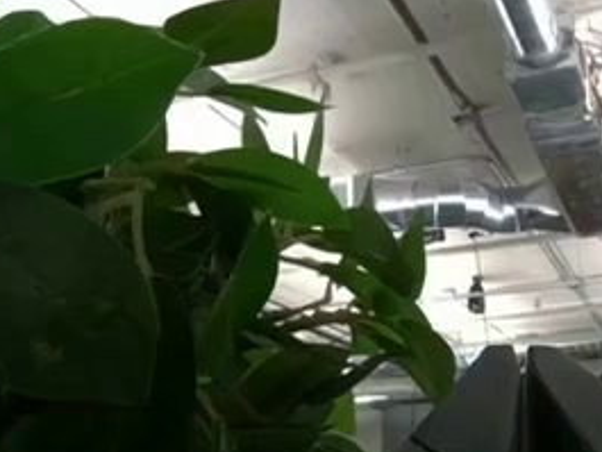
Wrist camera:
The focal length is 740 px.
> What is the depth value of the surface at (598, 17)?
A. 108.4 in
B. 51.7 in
A
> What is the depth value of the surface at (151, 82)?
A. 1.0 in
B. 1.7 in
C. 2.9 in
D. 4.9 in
D
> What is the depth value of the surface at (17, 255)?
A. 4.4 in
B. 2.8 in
A
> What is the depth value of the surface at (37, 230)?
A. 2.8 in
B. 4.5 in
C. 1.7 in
B
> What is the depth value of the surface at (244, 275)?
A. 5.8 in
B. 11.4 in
A
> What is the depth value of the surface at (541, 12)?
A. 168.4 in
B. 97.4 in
B
